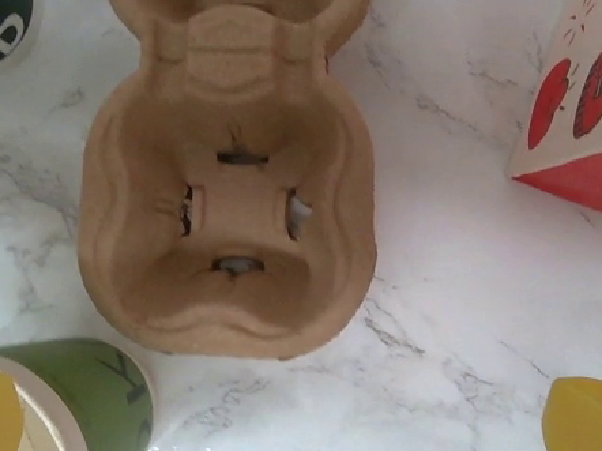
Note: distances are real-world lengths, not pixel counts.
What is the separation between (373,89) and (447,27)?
0.149 ft

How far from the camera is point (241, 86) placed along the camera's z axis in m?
0.188

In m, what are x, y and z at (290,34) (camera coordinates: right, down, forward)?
(-0.004, -0.070, 0.193)

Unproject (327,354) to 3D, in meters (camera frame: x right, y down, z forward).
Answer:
(0.012, 0.058, 0.244)

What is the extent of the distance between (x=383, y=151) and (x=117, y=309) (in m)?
0.135

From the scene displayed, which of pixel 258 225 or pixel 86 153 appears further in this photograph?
pixel 258 225

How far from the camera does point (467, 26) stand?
24.9 centimetres

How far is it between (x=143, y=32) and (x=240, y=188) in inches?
2.90

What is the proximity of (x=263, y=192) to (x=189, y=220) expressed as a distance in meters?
0.034

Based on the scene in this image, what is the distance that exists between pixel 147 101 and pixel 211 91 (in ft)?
0.082

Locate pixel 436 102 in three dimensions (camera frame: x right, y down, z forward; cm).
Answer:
(6.3, -5.7, 24.8)

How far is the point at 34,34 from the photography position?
25.3 cm

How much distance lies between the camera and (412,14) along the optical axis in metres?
0.250

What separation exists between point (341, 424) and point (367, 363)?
0.096ft

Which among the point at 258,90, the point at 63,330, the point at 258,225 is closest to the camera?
the point at 258,90

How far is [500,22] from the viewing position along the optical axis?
0.816ft

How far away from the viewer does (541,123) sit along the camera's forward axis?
0.228 meters

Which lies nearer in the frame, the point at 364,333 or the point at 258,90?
the point at 258,90

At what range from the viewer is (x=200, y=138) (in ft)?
0.718

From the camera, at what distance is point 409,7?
0.250m

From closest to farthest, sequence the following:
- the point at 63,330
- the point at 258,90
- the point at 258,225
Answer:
the point at 258,90 → the point at 258,225 → the point at 63,330

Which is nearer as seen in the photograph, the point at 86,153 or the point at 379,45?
the point at 86,153

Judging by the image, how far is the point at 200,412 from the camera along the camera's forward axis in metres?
0.245
